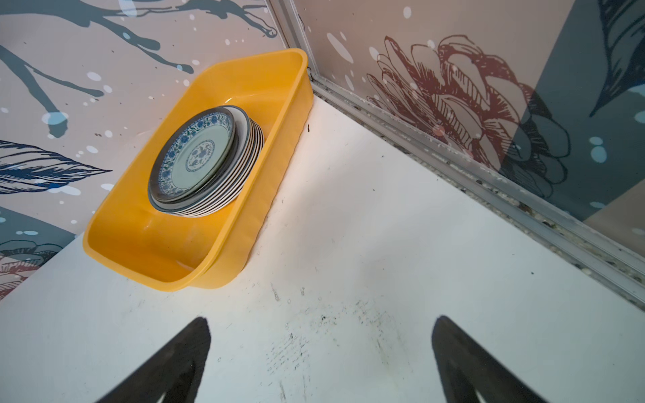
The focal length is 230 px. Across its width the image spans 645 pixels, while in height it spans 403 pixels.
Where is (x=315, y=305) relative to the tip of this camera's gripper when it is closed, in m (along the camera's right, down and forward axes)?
(-0.005, 0.052, 0.137)

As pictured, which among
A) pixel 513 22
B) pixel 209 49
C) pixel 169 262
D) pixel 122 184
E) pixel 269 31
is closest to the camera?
pixel 513 22

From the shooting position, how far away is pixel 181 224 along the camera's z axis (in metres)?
0.353

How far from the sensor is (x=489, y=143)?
25.9cm

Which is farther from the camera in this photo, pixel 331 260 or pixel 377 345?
pixel 331 260

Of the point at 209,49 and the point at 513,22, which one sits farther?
the point at 209,49

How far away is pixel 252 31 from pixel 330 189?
0.352 metres

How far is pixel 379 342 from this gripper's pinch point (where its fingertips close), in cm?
13.6

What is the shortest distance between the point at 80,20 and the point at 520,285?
59.9 centimetres

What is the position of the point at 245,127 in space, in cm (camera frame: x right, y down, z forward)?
(-10.7, -9.4, 32.0)

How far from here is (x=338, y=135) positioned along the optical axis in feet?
1.095

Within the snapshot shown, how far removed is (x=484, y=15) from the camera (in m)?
0.176

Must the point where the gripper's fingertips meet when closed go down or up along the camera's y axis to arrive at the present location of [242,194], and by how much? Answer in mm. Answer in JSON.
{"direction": "up", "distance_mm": 54}

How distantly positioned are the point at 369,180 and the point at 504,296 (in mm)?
164

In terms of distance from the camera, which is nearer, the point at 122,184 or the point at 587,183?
the point at 587,183

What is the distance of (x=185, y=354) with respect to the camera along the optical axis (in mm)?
78

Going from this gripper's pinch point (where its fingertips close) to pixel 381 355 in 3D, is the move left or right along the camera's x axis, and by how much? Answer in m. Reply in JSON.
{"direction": "right", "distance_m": 0.052}

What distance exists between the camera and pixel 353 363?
0.198 meters

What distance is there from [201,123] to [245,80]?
12.5 cm

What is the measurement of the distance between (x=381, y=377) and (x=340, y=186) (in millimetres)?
187

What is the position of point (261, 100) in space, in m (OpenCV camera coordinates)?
(-0.116, -0.175, 0.436)

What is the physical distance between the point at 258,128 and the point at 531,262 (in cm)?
35.3

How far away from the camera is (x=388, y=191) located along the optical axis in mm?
265

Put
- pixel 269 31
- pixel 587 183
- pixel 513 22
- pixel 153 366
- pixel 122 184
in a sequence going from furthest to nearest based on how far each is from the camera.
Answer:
pixel 269 31
pixel 122 184
pixel 587 183
pixel 513 22
pixel 153 366

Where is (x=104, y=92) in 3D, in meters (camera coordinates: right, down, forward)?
(-0.355, -0.163, 0.371)

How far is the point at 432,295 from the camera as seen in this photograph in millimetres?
203

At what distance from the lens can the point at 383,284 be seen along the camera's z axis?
221mm
